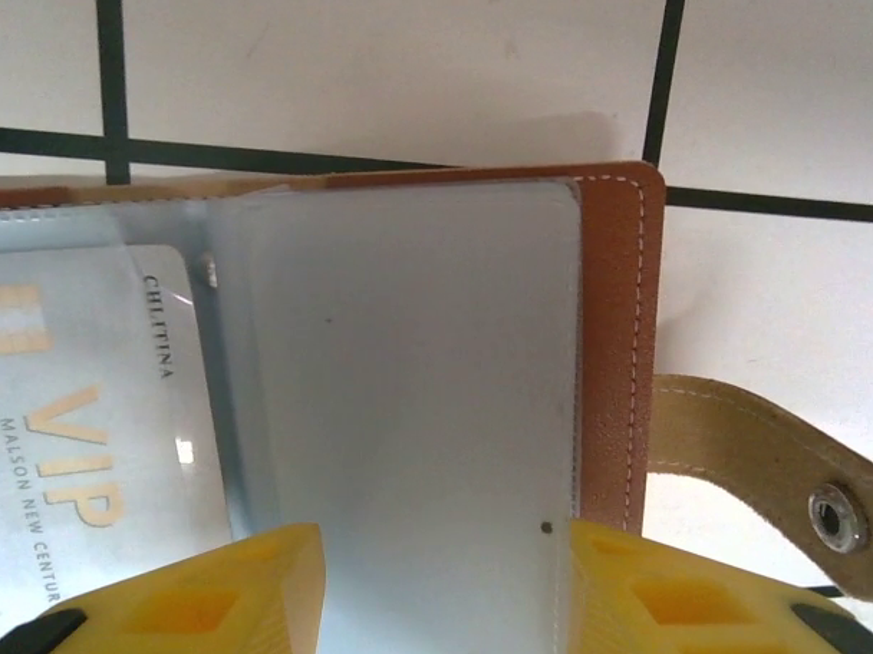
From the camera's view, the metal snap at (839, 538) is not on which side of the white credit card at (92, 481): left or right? left
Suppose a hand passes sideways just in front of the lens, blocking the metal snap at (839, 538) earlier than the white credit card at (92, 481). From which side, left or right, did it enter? right
